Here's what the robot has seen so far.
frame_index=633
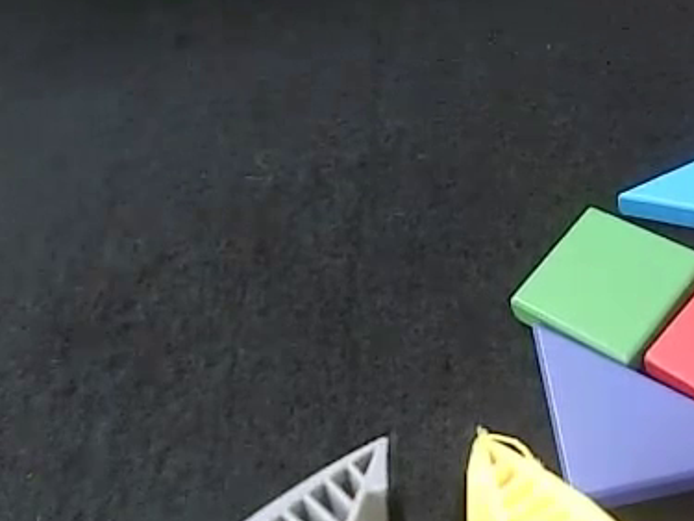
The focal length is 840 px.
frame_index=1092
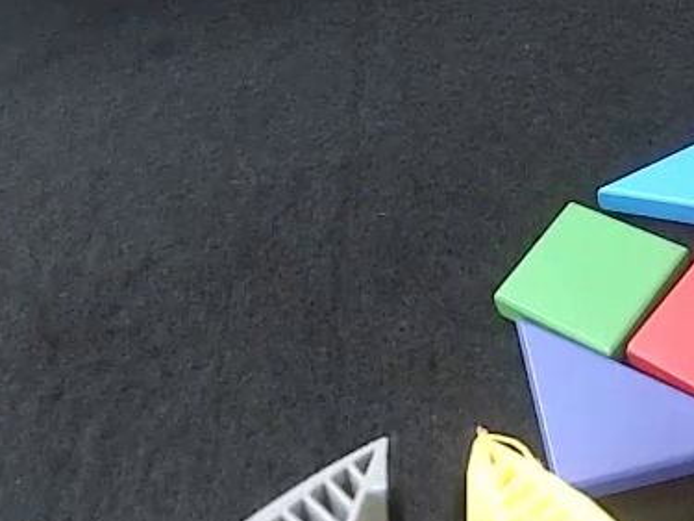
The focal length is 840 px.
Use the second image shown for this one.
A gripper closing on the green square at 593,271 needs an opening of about 3.4 cm.
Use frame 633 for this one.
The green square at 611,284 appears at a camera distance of 20.4 cm.
